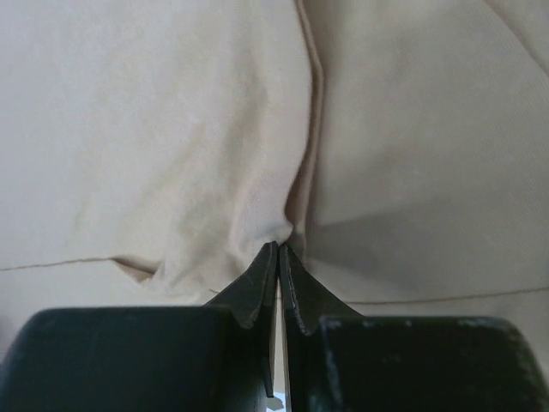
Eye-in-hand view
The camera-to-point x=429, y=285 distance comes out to 13.5 cm.
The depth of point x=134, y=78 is 16.4 cm.
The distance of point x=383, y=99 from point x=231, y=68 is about 6.4 cm.
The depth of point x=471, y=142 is 11.0 cm.
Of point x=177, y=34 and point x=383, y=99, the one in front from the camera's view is point x=383, y=99.
